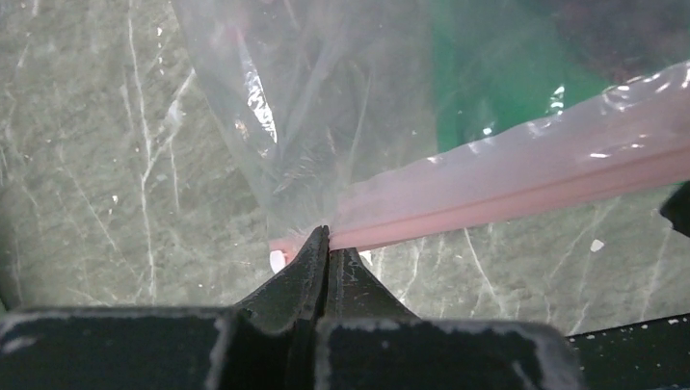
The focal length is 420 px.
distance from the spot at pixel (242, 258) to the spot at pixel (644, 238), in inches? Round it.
Best guess: 12 in.
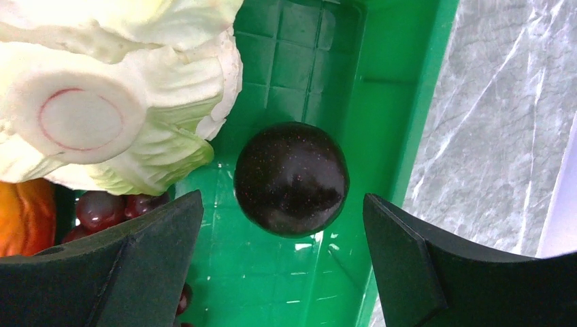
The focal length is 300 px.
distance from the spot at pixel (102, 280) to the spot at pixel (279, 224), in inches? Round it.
Best guess: 3 in.
